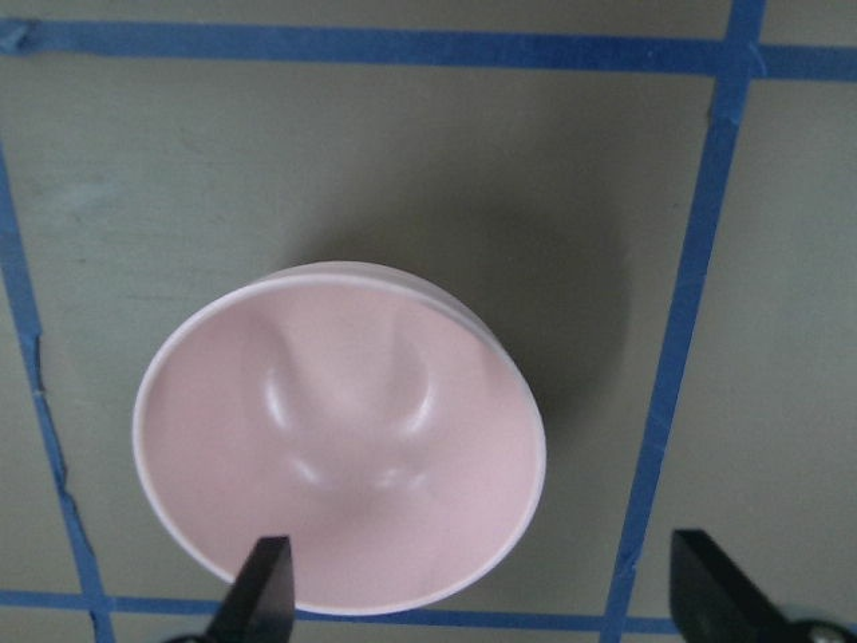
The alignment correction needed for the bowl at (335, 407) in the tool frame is 1.9 inches to the left and 0.7 inches up.
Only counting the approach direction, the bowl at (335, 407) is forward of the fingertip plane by 3.0 inches.
